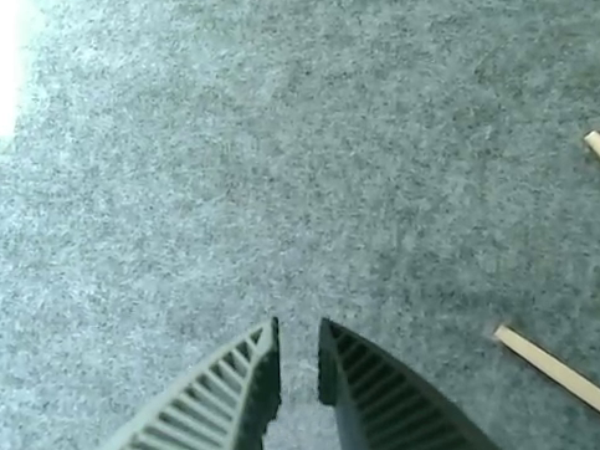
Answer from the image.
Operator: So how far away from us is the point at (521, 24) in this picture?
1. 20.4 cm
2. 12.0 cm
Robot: 1.
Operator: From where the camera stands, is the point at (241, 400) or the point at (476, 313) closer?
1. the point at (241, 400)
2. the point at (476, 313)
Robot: 1.
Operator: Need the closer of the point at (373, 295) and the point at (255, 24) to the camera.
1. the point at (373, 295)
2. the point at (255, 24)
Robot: 1.
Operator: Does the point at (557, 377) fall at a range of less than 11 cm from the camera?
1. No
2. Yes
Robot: 1.
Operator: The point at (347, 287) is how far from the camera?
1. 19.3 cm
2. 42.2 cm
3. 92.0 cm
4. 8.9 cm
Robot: 1.
